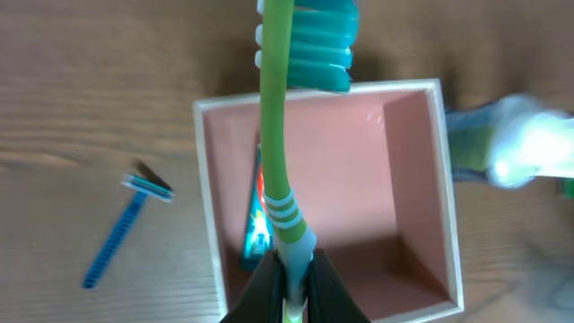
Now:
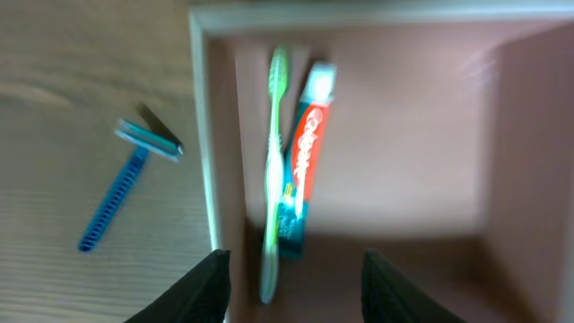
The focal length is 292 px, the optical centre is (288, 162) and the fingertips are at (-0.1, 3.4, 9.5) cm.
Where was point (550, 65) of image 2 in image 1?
[409, 117]
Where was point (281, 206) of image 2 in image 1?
[253, 229]
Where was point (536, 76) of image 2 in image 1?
[404, 123]
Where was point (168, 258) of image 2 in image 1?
[161, 286]
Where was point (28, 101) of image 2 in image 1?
[39, 166]
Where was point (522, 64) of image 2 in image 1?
[396, 116]
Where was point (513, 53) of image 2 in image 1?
[391, 110]
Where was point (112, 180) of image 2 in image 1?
[114, 223]
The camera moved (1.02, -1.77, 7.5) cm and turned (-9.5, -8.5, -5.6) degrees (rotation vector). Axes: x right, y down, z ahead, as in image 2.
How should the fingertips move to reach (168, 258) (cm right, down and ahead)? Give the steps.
Match in image 1: (161, 286)
Lens distortion: small
Without the rotation = (161, 286) rotated by (9.5, 8.5, 5.6) degrees = (207, 218)
Parallax in y = 218 − 258 = -40 px
Pixels from centre = 218 − 162 = 56 px
Depth = (focal length × move down − pixels from centre × move ahead) / parallax = (292 × (-1.77) − 56 × 7.5) / (-40) = (-516.84 − 420) / (-40) = -936.84 / (-40) = 23.4 cm
Right of the camera = (x − centre x) × depth / focal length = (168 − 288) × 23.4 / 292 = -9.6 cm
Down from the camera = (y − centre y) × depth / focal length = (258 − 162) × 23.4 / 292 = 7.7 cm
From the fingertips = (right, down, depth) − fingertips = (-9.6, 7.7, 23.4) − (-0.1, 3.4, 9.5) = (-9.5, 4.3, 13.9) cm
Would the fingertips close on that exact spot? no
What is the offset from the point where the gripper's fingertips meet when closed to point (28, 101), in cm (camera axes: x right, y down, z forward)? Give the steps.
Match in image 1: (39, 166)
Lens distortion: small
Without the rotation = (39, 166) rotated by (9.5, 8.5, 5.6) degrees = (105, 99)
Parallax in x = 105 − 28 = 77 px
Pixels from centre = 105 − 288 = -183 px
Depth = (focal length × move right − pixels from centre × move ahead) / parallax = (292 × 1.02 − (-183) × 7.5) / 77 = (297.84 − (-1372.5)) / 77 = 1670.34 / 77 = 21.7 cm
Right of the camera ≈ -19.6 cm
Down from the camera ≈ -4.5 cm
From the fingertips = (right, down, depth) − fingertips = (-19.6, -4.5, 21.7) − (-0.1, 3.4, 9.5) = (-19.5, -7.9, 12.2) cm
Would the fingertips close on that exact spot? no
